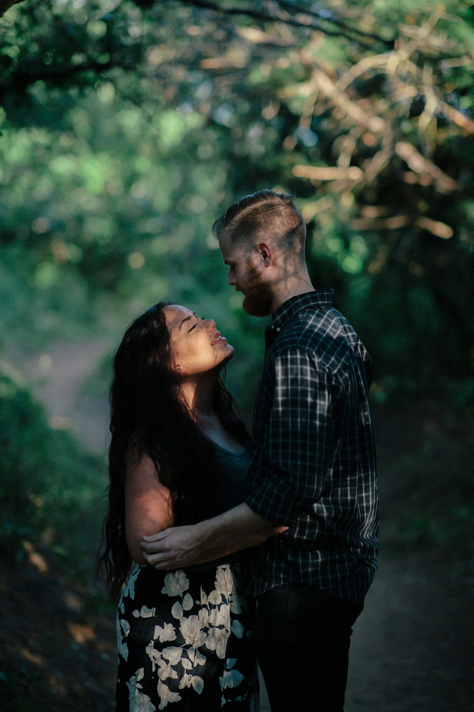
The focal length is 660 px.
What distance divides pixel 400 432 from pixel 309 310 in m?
8.36

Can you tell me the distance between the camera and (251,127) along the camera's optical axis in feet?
28.5

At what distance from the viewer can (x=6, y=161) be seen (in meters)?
11.2

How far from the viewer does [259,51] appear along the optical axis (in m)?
7.64

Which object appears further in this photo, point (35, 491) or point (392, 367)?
point (392, 367)

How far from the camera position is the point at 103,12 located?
4324 mm

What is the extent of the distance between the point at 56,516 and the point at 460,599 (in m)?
3.84

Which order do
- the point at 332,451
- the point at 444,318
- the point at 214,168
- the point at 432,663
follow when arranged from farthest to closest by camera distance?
the point at 214,168 → the point at 444,318 → the point at 432,663 → the point at 332,451

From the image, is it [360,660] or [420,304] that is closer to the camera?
[360,660]

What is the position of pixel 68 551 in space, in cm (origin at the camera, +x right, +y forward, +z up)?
(-149, 580, -172)

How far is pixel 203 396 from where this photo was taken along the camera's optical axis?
8.68 ft

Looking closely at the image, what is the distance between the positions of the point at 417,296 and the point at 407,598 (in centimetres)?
364

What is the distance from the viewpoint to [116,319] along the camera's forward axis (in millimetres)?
28641

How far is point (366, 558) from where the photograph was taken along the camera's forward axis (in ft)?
7.20

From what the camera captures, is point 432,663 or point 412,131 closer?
point 432,663

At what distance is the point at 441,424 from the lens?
962 centimetres

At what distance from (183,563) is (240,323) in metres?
7.46

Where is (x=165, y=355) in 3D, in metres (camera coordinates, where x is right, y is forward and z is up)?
(-0.27, 2.47, 0.00)

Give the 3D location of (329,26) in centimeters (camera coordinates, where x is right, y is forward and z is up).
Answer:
(99, 702, 351)

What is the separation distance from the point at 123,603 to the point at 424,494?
6309 mm

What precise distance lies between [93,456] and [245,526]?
29.7ft

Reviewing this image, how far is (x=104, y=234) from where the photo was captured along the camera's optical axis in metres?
12.9

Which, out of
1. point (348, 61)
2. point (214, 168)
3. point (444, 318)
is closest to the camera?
point (348, 61)
